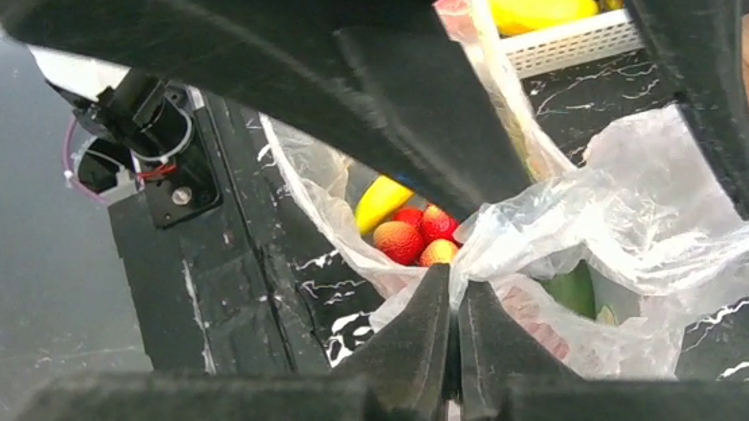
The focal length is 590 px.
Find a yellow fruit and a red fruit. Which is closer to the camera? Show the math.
Yellow fruit: at (535, 4), depth ≈ 56.5 cm
Red fruit: at (400, 243), depth ≈ 46.5 cm
Comparison: 46.5 < 56.5
Closer: red fruit
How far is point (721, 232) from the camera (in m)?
0.13
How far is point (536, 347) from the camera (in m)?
0.09
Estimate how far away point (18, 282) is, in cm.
57.0
